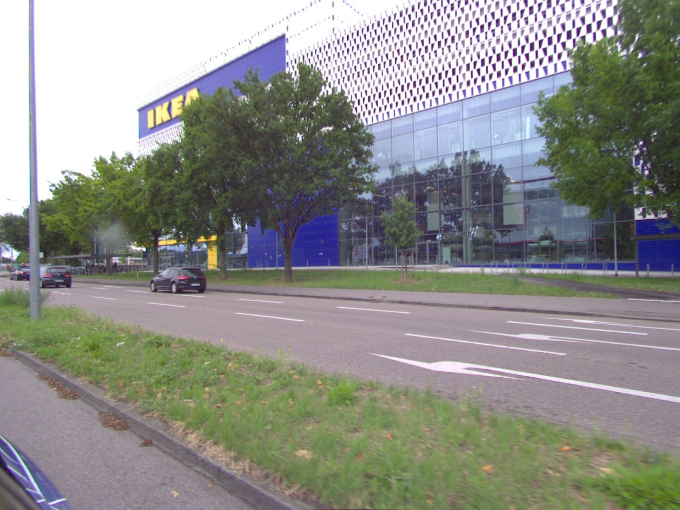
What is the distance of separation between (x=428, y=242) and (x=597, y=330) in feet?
107

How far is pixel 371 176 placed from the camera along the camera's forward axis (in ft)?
101

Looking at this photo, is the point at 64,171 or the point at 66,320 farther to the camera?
the point at 64,171

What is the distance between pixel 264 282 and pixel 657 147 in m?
25.2

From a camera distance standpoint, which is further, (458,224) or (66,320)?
(458,224)

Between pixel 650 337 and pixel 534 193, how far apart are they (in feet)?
96.9

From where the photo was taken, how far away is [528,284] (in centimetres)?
2016

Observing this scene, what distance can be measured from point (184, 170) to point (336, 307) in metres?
22.6

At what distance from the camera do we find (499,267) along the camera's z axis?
36833 millimetres

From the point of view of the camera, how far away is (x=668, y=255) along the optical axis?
95.0 feet

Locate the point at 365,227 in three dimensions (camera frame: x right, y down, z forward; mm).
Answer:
(4174, -4262, 67100)

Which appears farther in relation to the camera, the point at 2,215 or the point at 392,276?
the point at 2,215

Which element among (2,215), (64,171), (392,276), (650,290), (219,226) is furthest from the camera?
(2,215)

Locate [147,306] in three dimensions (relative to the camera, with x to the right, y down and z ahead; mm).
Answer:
(-6773, 1784, 15329)

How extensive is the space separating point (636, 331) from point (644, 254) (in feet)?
86.1

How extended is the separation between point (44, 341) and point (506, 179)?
53.1 metres

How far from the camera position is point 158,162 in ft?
114

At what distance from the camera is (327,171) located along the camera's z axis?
26.6m

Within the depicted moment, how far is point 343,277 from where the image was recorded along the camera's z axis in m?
30.4

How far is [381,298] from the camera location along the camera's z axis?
18284mm

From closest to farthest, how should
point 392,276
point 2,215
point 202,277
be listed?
1. point 202,277
2. point 392,276
3. point 2,215

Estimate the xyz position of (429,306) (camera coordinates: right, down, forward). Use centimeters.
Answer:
(342, 191, 1607)

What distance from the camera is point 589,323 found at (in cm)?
1031
